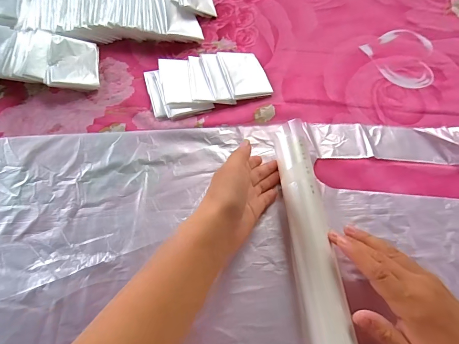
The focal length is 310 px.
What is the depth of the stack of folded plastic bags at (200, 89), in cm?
45.0
